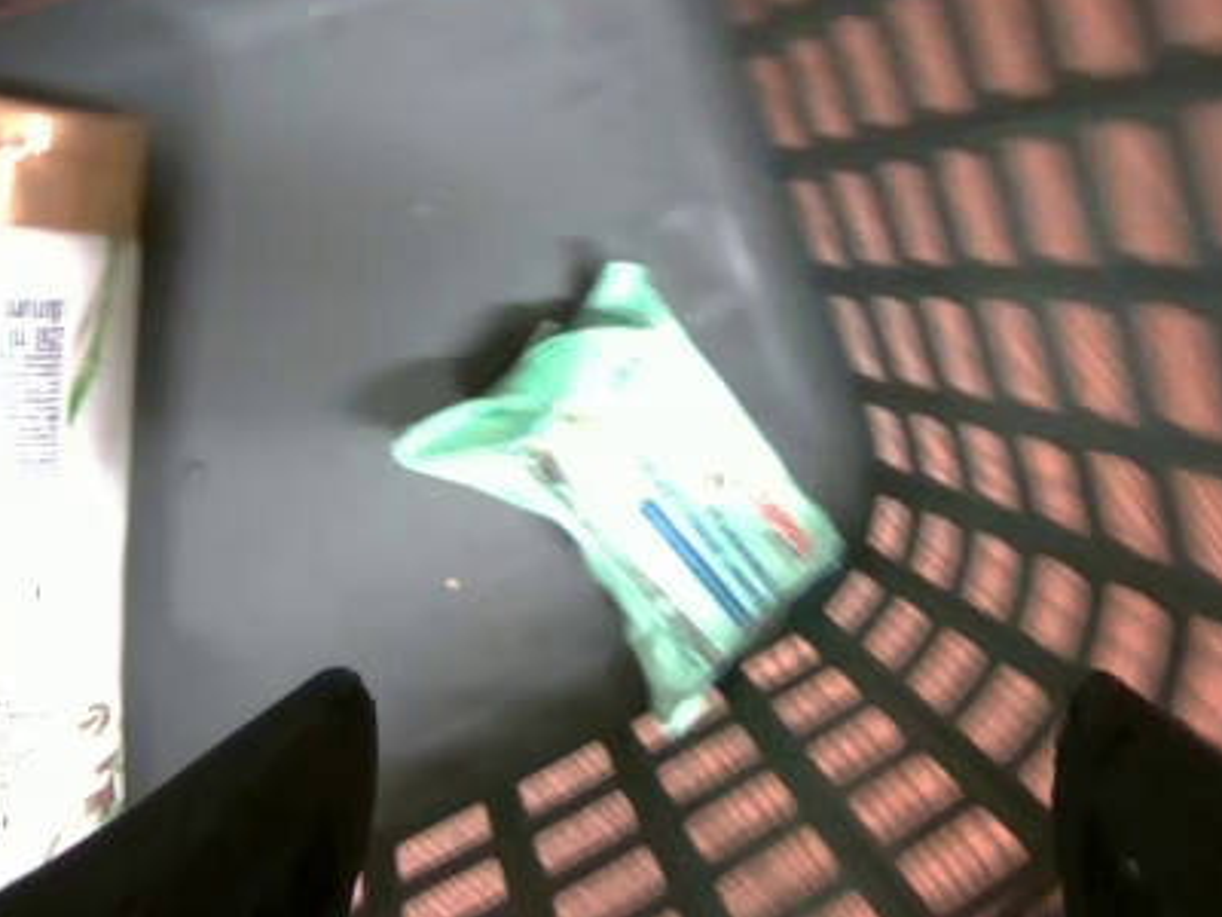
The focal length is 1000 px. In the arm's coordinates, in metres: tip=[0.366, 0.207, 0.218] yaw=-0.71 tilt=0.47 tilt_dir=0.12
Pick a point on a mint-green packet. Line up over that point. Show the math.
Mint-green packet: pixel (609, 435)
Where the gripper would land: (492, 437)
Error right in the picture ≈ 0.031 m
Error up in the picture ≈ -0.001 m
Picture right, in the arm's axes = (cos(yaw), sin(yaw)) = (cos(-0.71), sin(-0.71)) = (0.758, -0.652)
Picture up, in the arm's axes = (-sin(yaw), cos(yaw)) = (0.652, 0.758)
Move = error right × picture right + error up × picture up = 0.031 × (0.758, -0.652) + (-0.001) × (0.652, 0.758) = (0.023, -0.021) m
Target = tip + move = (0.366, 0.207) + (0.023, -0.021) = (0.389, 0.186) m
Distance to move = √(0.023² + (-0.021)²) = 0.031 m
Already lined up (within 0.02 m)? 0.031 ≥ 0.02, so no
